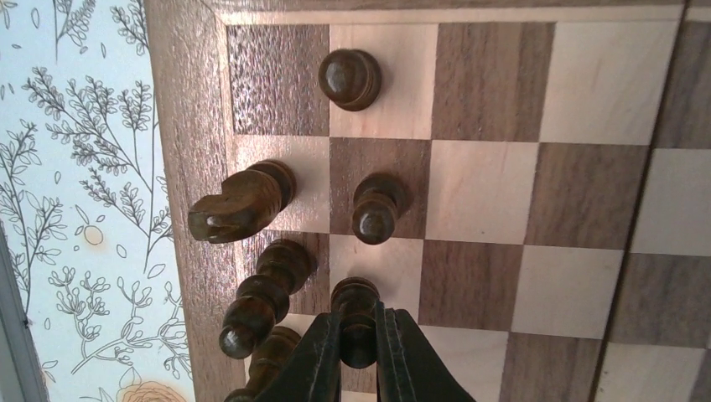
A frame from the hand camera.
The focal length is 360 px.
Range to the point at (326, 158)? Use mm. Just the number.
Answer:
108
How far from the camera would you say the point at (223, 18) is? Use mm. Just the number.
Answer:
101
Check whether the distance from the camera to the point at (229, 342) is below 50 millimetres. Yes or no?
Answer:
No.
